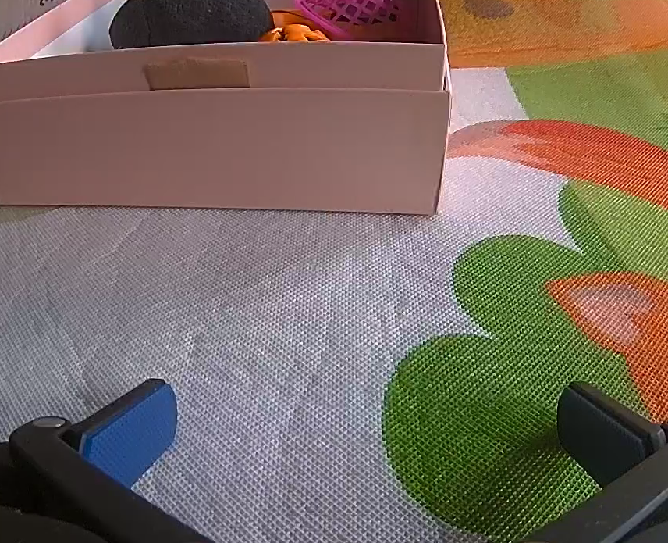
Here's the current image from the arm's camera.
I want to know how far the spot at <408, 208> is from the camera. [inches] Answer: 8.5 inches
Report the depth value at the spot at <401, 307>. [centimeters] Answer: 18.4 centimeters
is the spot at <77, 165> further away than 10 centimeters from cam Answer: yes
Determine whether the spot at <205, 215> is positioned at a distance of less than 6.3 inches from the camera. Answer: no
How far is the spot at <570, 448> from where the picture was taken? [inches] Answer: 5.1 inches
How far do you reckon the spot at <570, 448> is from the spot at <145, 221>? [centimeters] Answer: 17.3 centimeters
